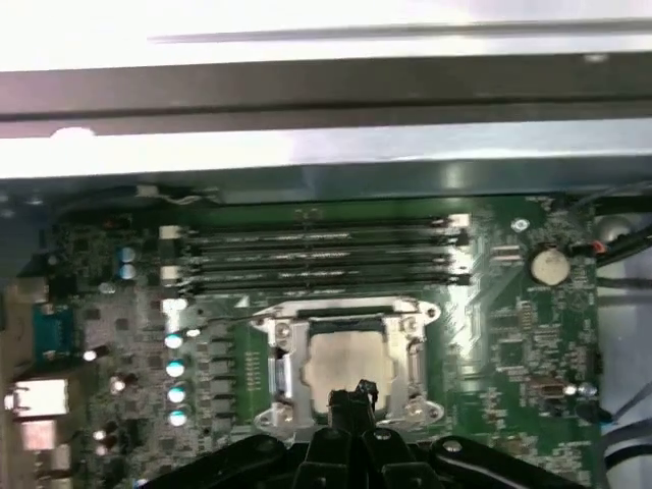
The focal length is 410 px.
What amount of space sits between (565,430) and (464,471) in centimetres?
16.8

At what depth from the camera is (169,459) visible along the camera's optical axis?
0.732 ft

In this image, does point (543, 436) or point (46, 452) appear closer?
point (46, 452)

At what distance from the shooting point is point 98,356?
0.214 metres

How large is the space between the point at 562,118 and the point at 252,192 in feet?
0.504

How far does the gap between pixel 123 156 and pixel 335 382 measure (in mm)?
174

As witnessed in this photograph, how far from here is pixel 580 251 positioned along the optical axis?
0.739ft

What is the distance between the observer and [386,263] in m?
0.223

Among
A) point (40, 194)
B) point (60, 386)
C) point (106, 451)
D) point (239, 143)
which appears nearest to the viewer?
point (239, 143)

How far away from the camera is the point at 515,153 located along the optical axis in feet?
0.239

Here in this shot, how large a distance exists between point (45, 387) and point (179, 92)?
7.37 inches

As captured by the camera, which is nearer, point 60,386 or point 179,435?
point 60,386

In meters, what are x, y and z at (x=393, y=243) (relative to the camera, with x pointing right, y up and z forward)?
(0.038, 0.003, 0.223)

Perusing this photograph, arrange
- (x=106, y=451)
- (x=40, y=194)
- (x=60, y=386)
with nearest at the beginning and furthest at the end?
(x=40, y=194) < (x=60, y=386) < (x=106, y=451)

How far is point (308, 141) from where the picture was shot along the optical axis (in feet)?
0.237

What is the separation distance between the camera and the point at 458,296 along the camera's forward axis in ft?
0.744

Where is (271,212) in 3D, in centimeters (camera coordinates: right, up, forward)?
(-2.9, 2.1, 22.2)

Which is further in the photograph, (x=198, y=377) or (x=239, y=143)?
(x=198, y=377)

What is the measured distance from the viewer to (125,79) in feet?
0.231

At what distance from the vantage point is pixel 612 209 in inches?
9.62

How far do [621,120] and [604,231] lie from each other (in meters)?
0.207

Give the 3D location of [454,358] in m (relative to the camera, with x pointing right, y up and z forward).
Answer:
(0.073, -0.061, 0.227)

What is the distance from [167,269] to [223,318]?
41 millimetres
